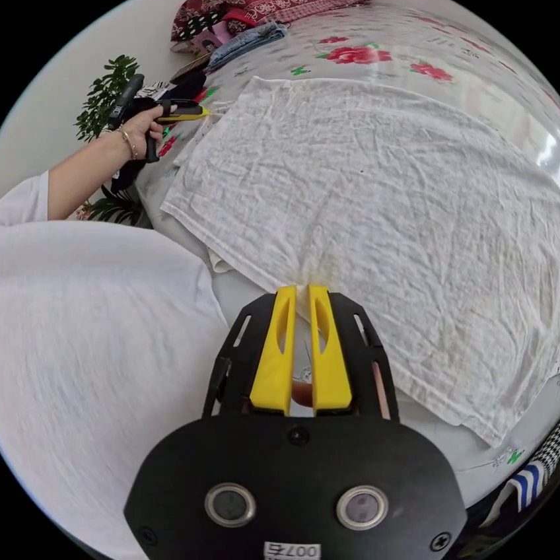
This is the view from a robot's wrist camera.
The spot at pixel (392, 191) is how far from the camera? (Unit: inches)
7.0 inches
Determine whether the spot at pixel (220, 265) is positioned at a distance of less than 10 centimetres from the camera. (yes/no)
No
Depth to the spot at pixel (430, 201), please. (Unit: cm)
15.7 centimetres
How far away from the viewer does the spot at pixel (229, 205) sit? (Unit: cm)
28.9 centimetres
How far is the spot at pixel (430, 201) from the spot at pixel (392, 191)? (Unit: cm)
4.7 centimetres
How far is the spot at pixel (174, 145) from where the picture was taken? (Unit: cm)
45.9 centimetres
